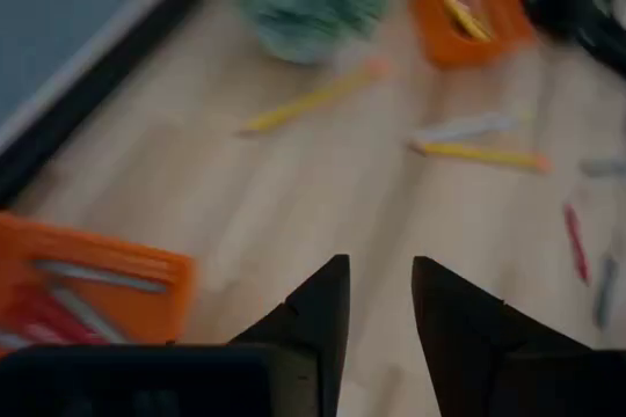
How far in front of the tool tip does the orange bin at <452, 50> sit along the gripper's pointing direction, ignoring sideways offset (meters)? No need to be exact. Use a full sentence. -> Measured along the approach axis, the fingertips are short of the orange bin at <452, 50> by 0.35 m.
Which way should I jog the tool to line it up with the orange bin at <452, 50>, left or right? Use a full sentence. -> With the gripper as reference, the orange bin at <452, 50> sits to the right.
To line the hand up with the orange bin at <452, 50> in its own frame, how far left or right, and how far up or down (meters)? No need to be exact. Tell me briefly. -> The gripper should go 0.10 m right and 0.08 m up.
